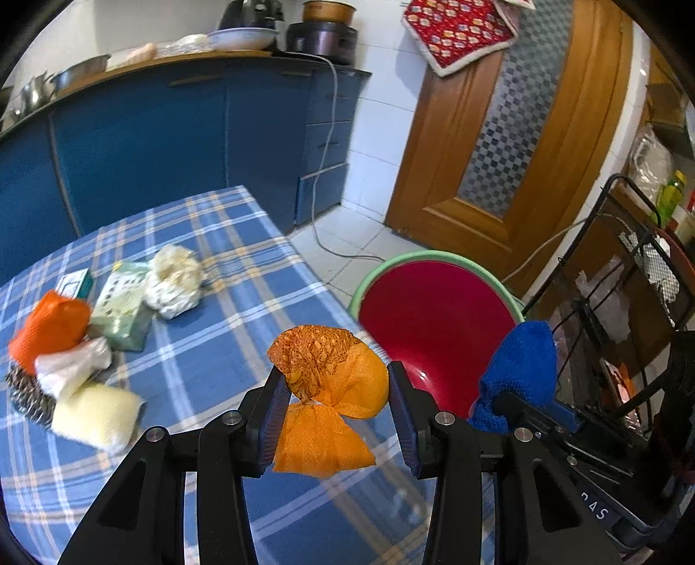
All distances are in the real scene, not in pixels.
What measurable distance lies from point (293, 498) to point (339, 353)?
0.11 m

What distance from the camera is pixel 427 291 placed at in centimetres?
39.0

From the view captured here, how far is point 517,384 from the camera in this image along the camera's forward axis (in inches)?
4.97

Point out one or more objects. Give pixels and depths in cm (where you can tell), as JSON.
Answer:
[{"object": "steel scourer", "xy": [28, 393]}, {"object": "blue plaid tablecloth", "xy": [217, 348], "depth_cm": 19.5}, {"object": "green box", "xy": [124, 304], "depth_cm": 17.3}, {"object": "wire rack", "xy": [630, 304]}, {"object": "orange bag", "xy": [50, 328]}, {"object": "crumpled orange wrapper", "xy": [330, 391], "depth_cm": 10.2}]

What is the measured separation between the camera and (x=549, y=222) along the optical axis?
912 mm

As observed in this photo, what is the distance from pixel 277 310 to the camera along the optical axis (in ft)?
0.75

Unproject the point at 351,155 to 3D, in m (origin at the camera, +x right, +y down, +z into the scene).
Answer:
(0.049, -0.727, 1.254)

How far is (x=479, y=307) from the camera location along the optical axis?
1.193ft

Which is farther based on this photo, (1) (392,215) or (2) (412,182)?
(1) (392,215)

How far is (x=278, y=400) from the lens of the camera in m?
0.09

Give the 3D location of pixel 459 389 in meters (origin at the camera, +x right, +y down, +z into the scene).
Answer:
(0.209, 0.164, 0.423)

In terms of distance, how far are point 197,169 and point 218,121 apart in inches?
5.65

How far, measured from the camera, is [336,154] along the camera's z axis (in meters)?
1.16

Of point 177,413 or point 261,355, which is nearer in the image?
point 177,413

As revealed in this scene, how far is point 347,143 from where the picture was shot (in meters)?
1.18

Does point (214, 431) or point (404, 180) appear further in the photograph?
point (404, 180)

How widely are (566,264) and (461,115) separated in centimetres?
75.8

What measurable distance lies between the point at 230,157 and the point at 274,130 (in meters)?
0.19
